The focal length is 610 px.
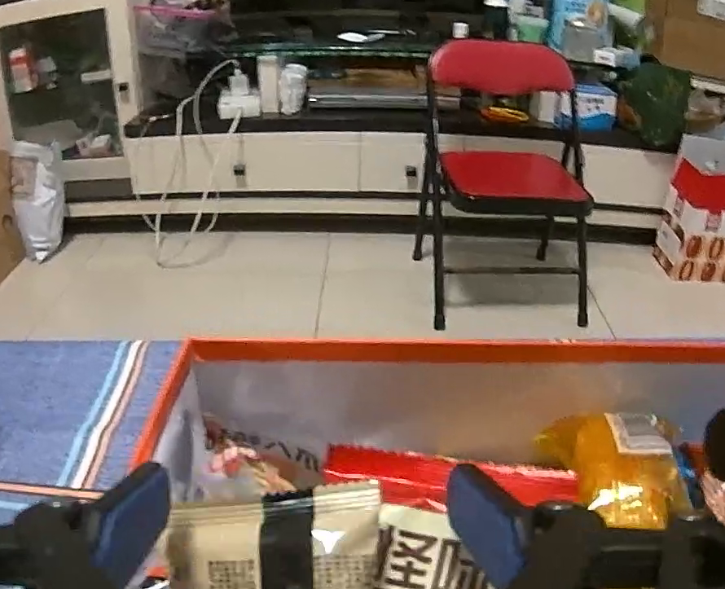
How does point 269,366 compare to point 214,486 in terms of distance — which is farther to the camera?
point 269,366

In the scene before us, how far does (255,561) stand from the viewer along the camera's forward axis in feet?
0.500

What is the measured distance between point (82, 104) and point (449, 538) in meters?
1.670

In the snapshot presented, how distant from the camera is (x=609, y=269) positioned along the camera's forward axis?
138.0 cm

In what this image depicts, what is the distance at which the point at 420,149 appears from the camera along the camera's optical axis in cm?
137.4

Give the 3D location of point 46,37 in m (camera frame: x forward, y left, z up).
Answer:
(1.400, 0.851, 0.724)

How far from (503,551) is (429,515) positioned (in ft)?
0.246

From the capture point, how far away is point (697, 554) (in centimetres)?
8.2

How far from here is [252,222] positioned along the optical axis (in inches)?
58.88

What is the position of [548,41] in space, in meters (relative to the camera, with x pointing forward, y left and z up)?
(1.384, -0.473, 0.637)

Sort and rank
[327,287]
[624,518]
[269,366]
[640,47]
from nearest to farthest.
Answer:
[624,518], [269,366], [327,287], [640,47]

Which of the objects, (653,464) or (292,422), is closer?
(653,464)

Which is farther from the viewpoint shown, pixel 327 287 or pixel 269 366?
pixel 327 287

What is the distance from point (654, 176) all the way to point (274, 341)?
4.522 ft

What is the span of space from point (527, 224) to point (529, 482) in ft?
4.360

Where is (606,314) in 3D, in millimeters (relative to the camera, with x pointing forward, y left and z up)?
(1220, -520, -37)

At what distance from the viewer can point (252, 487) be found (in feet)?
0.656

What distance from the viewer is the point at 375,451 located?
19.7 cm

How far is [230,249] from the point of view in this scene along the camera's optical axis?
1.427m

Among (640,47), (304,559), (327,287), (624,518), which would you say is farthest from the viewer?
(640,47)

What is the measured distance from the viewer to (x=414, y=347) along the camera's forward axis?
257 mm

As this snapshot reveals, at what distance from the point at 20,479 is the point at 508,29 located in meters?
1.445

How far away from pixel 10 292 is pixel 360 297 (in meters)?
0.839
